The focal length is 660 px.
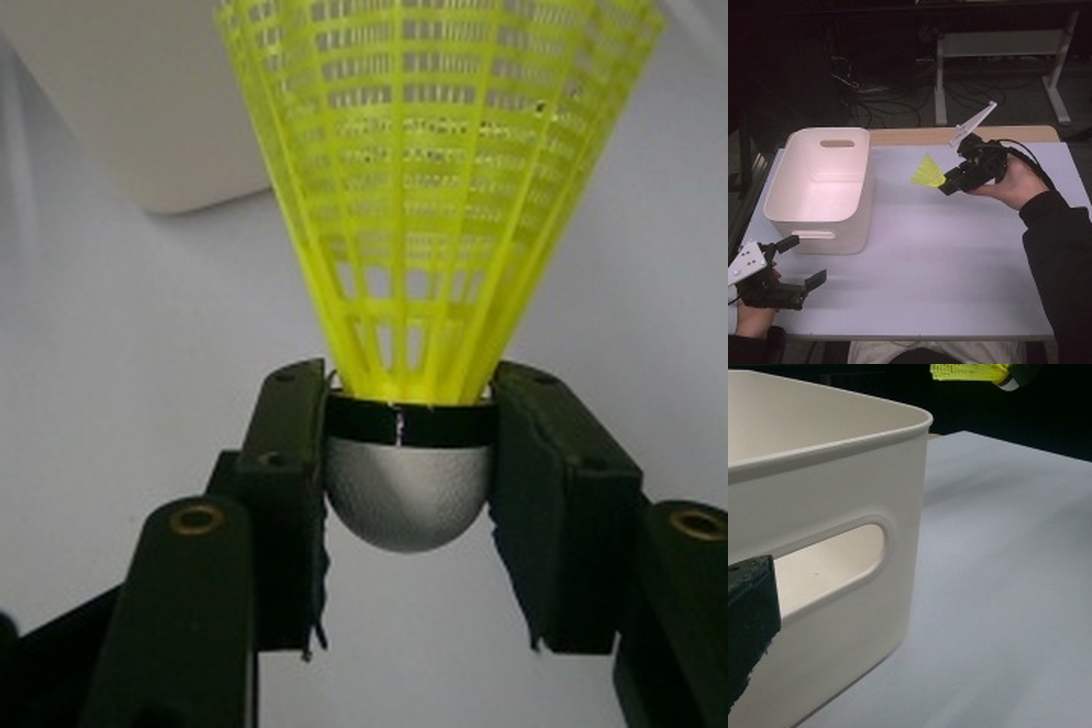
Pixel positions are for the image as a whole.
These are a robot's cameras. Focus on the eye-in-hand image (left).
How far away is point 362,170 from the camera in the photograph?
7.0 cm

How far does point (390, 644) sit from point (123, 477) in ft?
0.40

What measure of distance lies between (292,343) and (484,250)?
0.701 ft

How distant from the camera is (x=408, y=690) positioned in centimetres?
22.9

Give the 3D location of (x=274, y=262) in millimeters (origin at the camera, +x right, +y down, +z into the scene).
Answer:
(-41, -46, 298)

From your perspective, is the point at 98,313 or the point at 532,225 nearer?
the point at 532,225

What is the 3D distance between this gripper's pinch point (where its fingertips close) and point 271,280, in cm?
19.3

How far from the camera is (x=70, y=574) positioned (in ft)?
0.82

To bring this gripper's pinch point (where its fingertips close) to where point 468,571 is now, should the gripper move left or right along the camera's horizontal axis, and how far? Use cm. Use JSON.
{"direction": "right", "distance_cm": 3.3}

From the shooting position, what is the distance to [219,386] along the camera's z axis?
276mm

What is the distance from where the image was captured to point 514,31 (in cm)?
6.7

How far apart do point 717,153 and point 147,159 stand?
0.26m

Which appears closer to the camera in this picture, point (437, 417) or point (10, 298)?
point (437, 417)

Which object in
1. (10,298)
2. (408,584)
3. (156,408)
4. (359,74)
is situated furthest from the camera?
(10,298)

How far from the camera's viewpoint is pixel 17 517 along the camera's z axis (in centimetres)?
25.9

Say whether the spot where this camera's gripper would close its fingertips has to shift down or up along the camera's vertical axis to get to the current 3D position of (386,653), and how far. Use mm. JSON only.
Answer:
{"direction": "down", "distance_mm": 96}

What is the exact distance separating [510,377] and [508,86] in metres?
0.04

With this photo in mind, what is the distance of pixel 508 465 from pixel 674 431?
202 mm

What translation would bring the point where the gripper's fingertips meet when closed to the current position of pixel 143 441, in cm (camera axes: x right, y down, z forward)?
(-9.6, 2.5, 15.6)

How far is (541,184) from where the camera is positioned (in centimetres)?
7.3

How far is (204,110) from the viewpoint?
245 millimetres

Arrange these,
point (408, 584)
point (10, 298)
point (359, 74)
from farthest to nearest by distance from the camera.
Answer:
1. point (10, 298)
2. point (408, 584)
3. point (359, 74)

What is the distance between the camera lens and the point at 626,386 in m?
0.27

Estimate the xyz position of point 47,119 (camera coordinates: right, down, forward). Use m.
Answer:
(-0.165, -0.128, 0.337)

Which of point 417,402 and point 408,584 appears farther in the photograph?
point 408,584

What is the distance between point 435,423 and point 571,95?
0.04 m

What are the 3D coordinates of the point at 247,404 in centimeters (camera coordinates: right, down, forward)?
(-4.9, 1.7, 27.3)
